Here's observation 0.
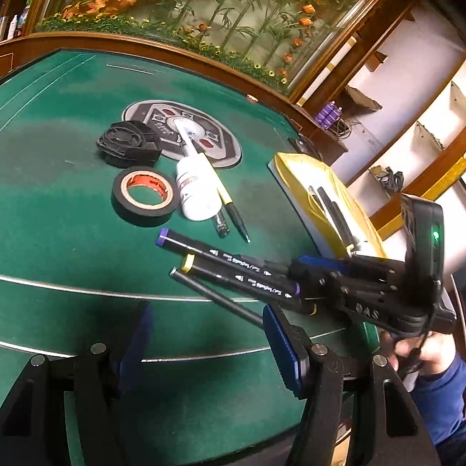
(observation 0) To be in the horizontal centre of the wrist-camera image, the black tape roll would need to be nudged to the right.
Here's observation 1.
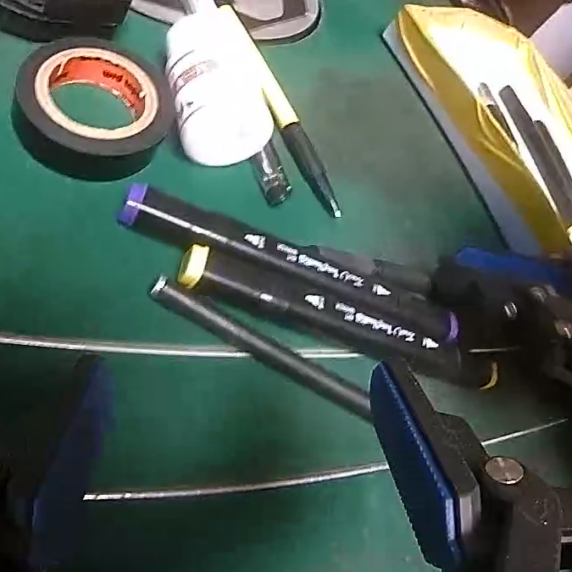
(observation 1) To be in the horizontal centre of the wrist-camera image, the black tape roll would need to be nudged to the right.
